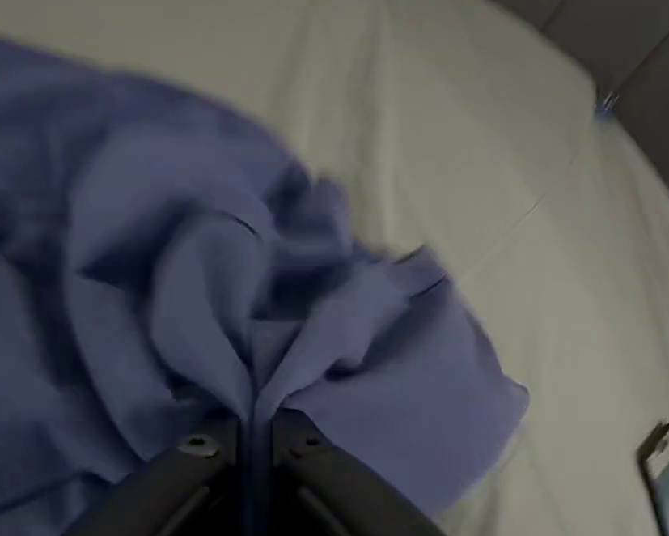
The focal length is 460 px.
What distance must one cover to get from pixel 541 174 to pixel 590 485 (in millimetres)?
278

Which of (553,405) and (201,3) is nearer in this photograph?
(553,405)

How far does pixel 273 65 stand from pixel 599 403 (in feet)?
1.150

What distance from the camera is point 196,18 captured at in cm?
32.6

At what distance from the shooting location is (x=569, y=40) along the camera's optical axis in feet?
1.943

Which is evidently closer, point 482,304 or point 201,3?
point 482,304

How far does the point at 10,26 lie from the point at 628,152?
2.324 feet

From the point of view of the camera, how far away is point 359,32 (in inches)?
16.45

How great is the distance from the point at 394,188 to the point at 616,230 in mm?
288

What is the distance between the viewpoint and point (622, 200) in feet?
1.559

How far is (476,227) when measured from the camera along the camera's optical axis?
12.76 inches

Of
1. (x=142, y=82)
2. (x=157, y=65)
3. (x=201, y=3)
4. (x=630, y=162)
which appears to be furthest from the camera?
(x=630, y=162)

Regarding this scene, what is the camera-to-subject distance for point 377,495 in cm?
7.6

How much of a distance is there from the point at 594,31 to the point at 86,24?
26.18 inches

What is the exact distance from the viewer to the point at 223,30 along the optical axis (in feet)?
1.086

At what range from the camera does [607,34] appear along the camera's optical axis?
546 mm

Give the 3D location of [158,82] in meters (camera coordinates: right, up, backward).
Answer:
(-0.101, 0.108, -0.239)

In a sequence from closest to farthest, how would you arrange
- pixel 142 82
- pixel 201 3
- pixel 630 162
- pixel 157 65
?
pixel 142 82
pixel 157 65
pixel 201 3
pixel 630 162

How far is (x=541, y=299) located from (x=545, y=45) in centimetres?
48.4

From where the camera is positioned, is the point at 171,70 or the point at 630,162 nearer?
the point at 171,70

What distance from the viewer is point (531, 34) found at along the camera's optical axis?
24.30 inches

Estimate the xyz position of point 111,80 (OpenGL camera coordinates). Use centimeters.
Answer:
(-12.4, 10.5, -22.3)

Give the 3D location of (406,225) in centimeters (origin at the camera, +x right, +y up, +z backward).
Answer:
(4.6, 2.6, -29.0)
